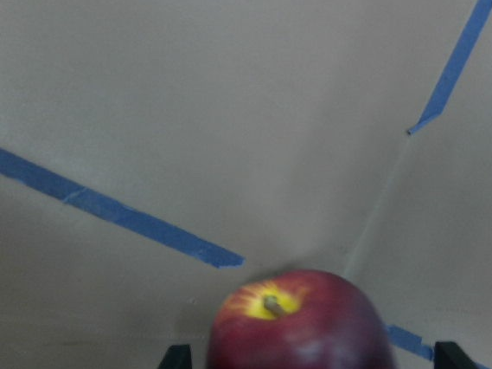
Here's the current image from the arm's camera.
<question>Along the viewing direction, how far away is the apple?</question>
<answer>around 16.6 cm</answer>
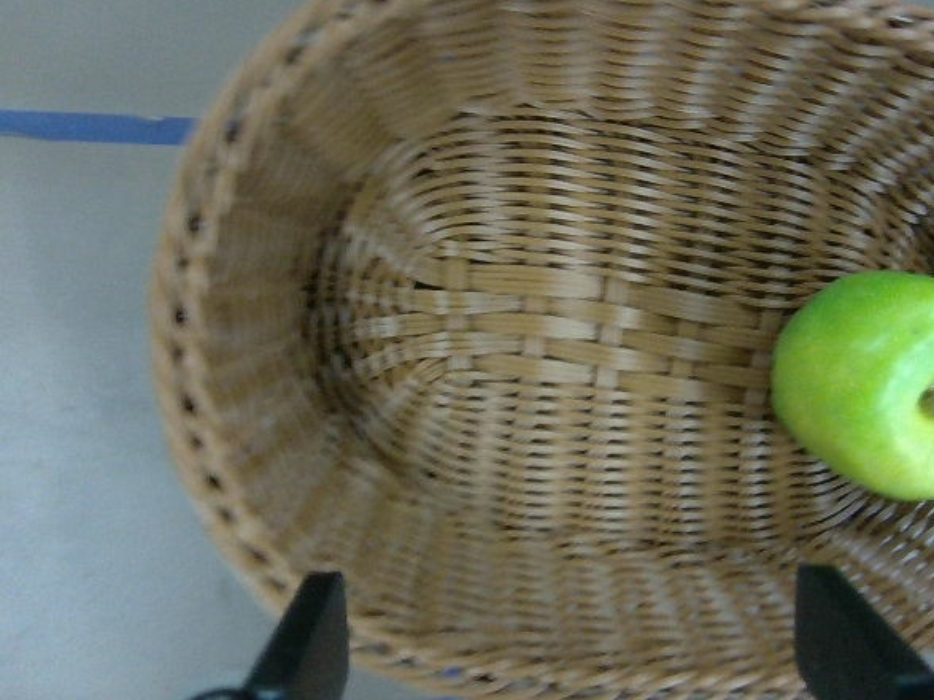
<question>Along the viewing direction, how far away is the green apple at <898, 383>?</question>
<answer>around 24.4 cm</answer>
